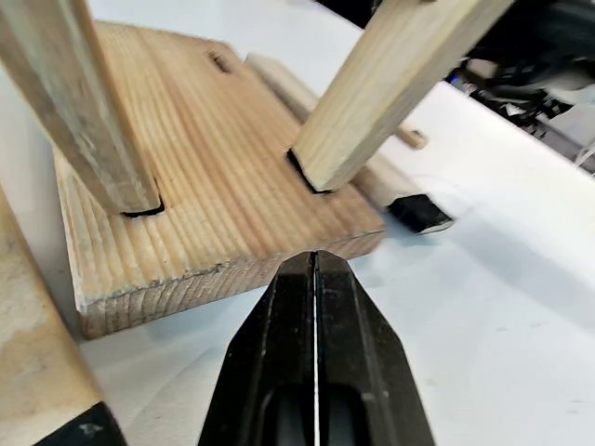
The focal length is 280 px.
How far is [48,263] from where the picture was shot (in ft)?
0.353

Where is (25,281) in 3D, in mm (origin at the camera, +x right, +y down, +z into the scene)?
(-91, 13, 90)

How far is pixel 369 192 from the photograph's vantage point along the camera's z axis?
0.201 meters

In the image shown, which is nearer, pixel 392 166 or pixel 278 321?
pixel 278 321

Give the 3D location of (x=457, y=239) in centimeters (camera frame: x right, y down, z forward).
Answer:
(11.3, -0.2, 21.2)

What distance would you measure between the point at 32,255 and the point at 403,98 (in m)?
0.161

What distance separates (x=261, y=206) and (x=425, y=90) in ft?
0.292

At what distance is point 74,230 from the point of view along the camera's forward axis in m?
0.098

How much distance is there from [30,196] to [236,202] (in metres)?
0.086

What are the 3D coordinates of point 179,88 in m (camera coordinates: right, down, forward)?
(-0.080, -0.096, 0.178)

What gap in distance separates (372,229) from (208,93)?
14.0cm

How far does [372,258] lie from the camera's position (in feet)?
0.550

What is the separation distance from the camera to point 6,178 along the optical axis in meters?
0.121

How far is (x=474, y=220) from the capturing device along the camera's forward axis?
9.57 inches

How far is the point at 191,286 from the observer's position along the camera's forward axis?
10.7 cm

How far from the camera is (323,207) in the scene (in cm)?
15.1

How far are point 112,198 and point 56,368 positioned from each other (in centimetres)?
5.5

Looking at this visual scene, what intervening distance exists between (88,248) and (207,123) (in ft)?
0.327

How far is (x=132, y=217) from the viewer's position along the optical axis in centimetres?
10.9

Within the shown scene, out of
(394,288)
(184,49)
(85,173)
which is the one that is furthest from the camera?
(184,49)

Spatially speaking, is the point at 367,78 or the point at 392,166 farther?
the point at 392,166

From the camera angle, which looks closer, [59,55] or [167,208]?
[59,55]

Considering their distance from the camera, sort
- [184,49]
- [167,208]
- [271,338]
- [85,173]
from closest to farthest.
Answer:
1. [271,338]
2. [85,173]
3. [167,208]
4. [184,49]
